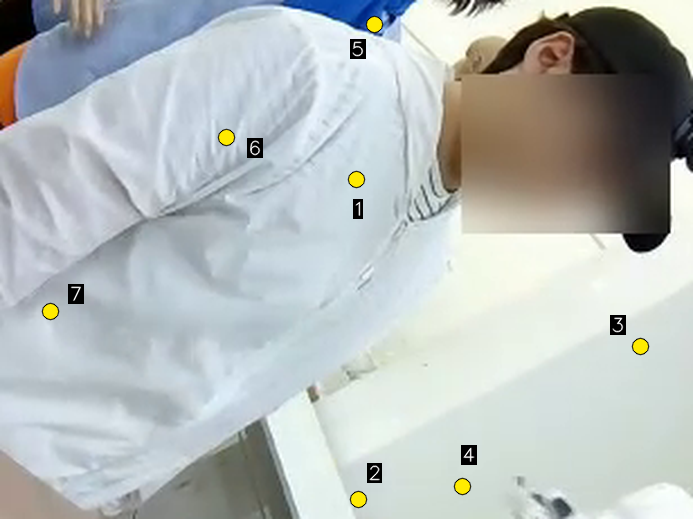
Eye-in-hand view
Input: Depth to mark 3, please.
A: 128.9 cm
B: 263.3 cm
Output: B: 263.3 cm
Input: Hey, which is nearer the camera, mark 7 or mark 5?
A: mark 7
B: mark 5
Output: A: mark 7
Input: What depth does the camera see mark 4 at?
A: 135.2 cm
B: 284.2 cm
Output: B: 284.2 cm
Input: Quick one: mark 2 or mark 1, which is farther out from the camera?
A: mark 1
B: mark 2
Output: B: mark 2
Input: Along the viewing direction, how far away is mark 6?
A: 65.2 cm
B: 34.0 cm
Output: A: 65.2 cm
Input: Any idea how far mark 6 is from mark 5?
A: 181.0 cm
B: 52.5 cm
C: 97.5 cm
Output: B: 52.5 cm
